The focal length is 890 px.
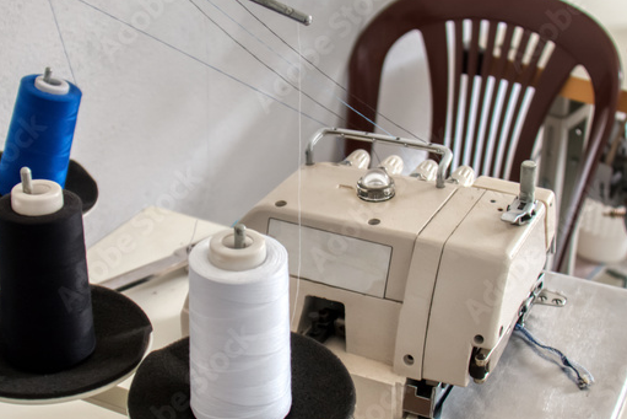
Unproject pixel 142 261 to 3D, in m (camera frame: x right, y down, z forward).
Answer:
(-0.33, 0.10, 1.68)

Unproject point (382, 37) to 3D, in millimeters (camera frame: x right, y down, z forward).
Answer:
(170, -432, 2279)

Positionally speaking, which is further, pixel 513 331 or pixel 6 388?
pixel 513 331

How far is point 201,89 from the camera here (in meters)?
2.03

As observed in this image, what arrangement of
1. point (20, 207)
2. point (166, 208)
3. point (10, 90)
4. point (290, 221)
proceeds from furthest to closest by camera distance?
point (166, 208), point (10, 90), point (290, 221), point (20, 207)

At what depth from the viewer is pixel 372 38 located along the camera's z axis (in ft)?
7.45

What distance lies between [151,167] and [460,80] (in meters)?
0.86

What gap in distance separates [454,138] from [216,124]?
0.65 m

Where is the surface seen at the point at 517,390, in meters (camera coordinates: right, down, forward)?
(0.26, 0.24, 1.18)

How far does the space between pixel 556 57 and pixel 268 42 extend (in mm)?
691

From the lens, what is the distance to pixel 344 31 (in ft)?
8.01

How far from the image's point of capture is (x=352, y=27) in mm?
2480

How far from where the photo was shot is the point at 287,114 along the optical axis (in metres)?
2.32

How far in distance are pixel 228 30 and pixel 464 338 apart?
113 cm

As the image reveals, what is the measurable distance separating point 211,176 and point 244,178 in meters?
0.15

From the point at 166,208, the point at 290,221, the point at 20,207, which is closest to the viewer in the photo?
the point at 20,207

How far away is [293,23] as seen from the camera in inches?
83.6

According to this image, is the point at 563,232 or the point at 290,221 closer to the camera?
the point at 290,221

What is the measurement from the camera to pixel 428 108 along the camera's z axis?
307cm

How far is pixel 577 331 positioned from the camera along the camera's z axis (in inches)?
51.7

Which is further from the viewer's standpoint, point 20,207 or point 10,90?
point 10,90

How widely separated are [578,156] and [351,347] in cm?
149

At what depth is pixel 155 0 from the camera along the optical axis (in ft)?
5.84
